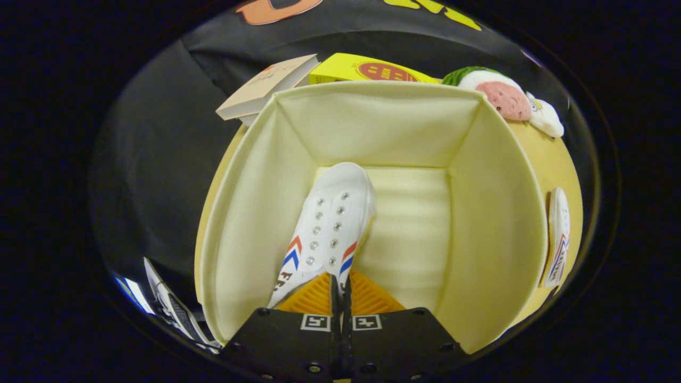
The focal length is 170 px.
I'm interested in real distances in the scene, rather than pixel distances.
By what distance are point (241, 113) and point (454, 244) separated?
1.380 ft

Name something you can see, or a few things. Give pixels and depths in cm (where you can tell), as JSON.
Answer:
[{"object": "open cream fabric box", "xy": [250, 213], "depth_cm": 11.9}, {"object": "tan round table", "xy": [558, 154]}, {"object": "white canvas shoe", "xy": [327, 224]}]

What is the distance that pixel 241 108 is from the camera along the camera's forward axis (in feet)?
0.761

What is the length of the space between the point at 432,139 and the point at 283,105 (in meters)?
0.151

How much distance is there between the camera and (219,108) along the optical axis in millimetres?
240

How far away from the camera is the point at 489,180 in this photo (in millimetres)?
105

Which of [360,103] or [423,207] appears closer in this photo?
[360,103]

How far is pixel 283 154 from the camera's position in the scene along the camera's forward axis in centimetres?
15.7

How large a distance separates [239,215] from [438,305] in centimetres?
25.2

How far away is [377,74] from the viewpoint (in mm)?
246

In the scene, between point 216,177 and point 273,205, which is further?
point 216,177

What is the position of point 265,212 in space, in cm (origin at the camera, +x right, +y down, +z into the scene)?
(-7.0, 1.7, 13.9)

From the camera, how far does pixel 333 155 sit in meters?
0.204

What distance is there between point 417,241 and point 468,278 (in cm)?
9.3

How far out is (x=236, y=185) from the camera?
105 millimetres

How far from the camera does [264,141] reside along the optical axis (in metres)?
0.126

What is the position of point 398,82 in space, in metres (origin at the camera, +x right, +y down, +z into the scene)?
(0.039, -0.095, 0.094)

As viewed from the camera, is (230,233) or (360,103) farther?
(360,103)
